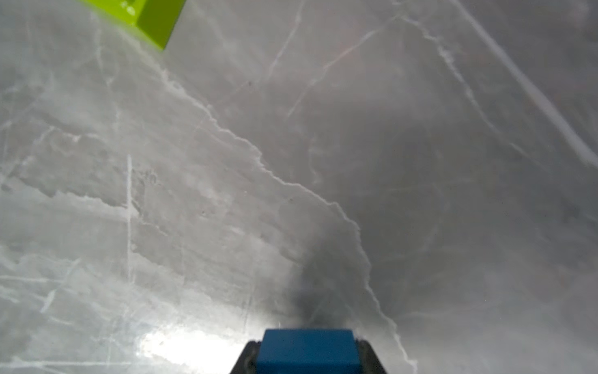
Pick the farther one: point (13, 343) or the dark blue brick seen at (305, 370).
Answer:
Point (13, 343)
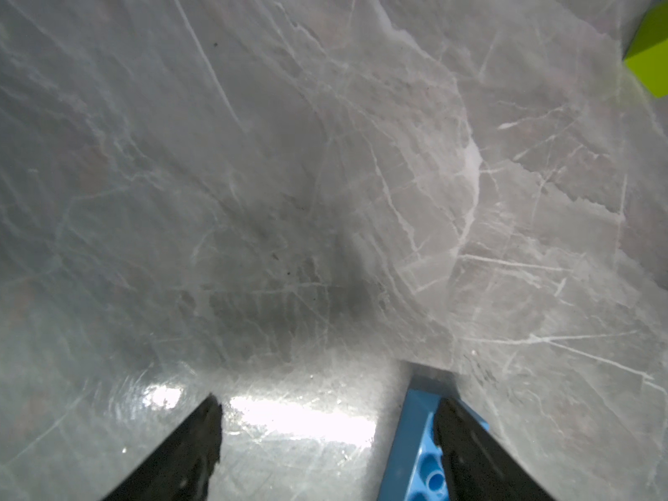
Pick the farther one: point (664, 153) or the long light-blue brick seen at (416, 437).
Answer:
Point (664, 153)
